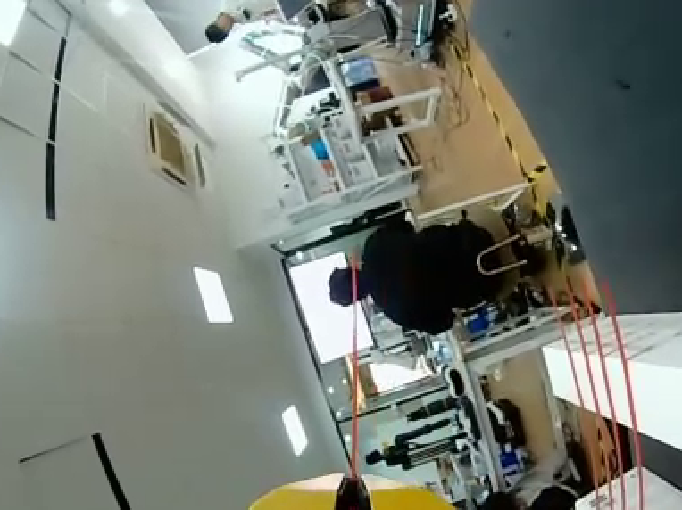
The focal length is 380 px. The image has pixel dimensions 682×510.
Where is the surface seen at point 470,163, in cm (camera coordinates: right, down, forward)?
(98.4, -73.6, 274.1)

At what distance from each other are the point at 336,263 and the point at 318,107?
10.934 feet

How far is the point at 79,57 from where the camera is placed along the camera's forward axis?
2310mm

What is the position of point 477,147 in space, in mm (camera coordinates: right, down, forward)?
(950, -794, 2482)

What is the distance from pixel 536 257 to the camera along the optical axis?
211.5 cm

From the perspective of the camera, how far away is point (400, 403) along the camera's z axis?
210.10 inches

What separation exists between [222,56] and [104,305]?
4716 mm

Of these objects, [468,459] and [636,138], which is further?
[468,459]

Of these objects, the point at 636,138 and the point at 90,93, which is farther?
the point at 90,93

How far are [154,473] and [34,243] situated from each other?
152.9cm

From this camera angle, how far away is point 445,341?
6.108ft

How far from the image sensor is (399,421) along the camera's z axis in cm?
534.2

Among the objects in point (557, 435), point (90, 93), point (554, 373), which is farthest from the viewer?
point (90, 93)

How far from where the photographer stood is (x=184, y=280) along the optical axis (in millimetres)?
3272

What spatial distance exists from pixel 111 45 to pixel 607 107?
13.270ft

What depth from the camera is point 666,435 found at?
16.1 centimetres

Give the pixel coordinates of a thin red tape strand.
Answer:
(354, 362)

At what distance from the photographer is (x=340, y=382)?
5.640 metres
